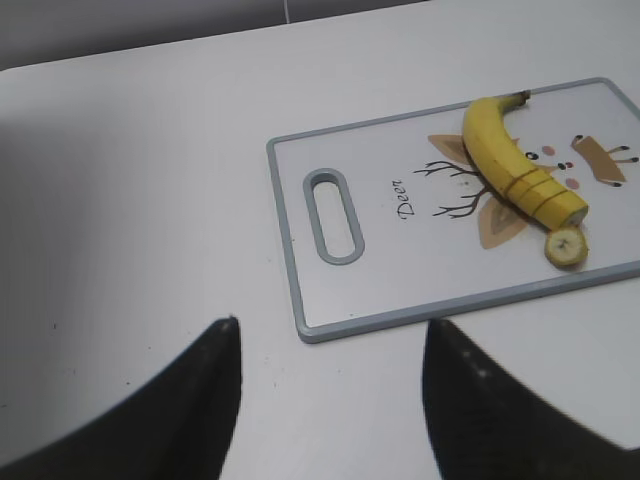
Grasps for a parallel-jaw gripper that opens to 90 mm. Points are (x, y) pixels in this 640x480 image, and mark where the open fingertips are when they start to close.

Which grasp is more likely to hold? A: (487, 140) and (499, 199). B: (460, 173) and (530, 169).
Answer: B

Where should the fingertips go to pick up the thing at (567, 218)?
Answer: [[468, 198], [527, 150]]

